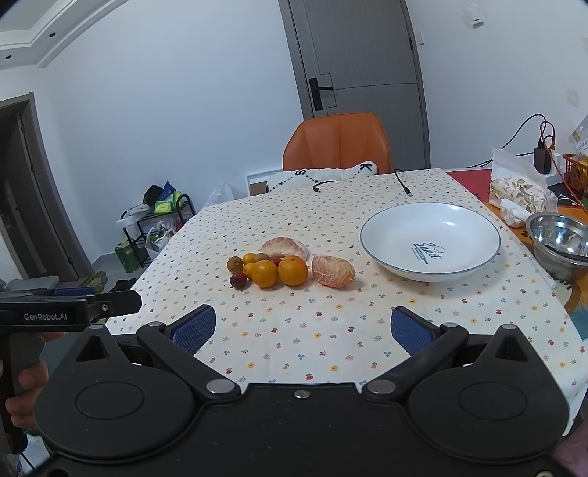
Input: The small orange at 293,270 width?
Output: 4.0 cm
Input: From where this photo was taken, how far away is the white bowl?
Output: 38.5 cm
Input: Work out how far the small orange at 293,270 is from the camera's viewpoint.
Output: 35.7 cm
